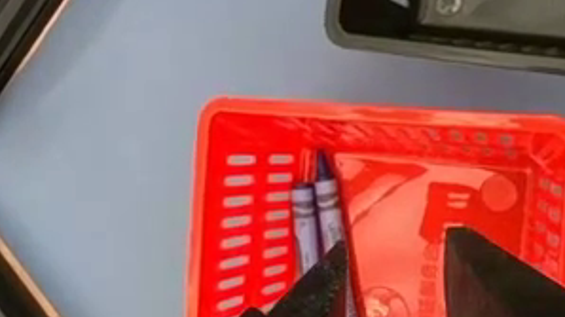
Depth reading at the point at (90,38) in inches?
11.3
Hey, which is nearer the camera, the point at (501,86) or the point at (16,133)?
point at (501,86)
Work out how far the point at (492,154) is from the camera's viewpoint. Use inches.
7.8
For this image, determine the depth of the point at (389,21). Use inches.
8.0
